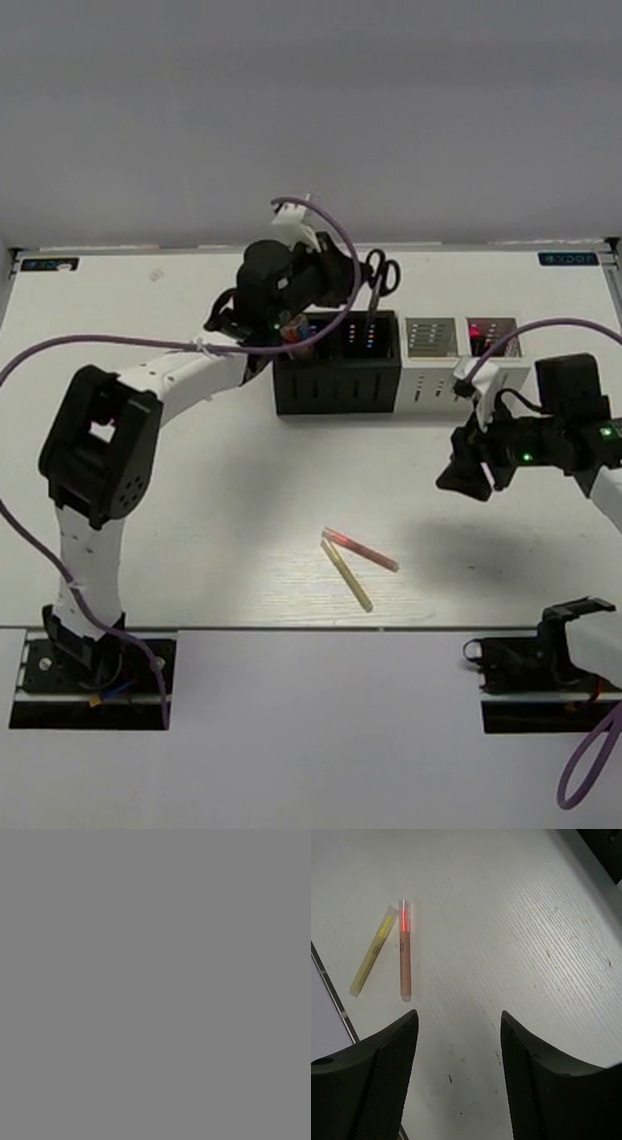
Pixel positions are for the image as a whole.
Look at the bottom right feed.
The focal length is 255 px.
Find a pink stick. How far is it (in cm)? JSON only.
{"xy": [405, 955], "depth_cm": 30.0}
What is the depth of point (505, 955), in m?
0.281
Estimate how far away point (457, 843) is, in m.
0.295
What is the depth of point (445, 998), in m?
0.294
